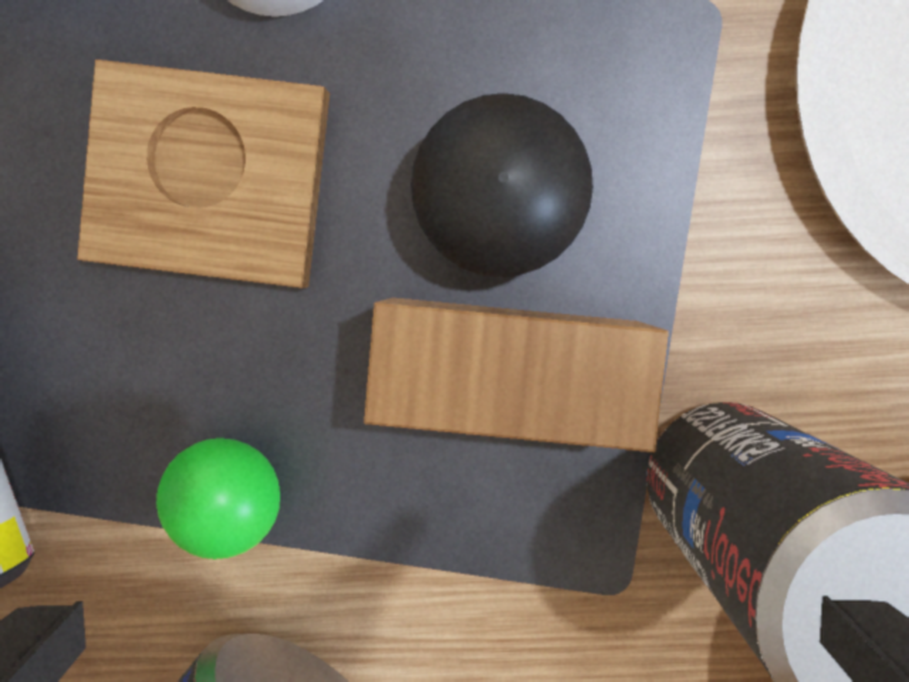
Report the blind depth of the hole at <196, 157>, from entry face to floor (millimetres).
8 mm
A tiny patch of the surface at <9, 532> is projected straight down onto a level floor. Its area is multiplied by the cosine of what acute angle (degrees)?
88 degrees
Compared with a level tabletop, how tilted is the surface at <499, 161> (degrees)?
9 degrees
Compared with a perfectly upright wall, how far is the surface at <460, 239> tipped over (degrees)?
41 degrees
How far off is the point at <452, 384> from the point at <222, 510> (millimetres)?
86 mm
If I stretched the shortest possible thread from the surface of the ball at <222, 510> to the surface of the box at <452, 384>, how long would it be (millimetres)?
42 mm
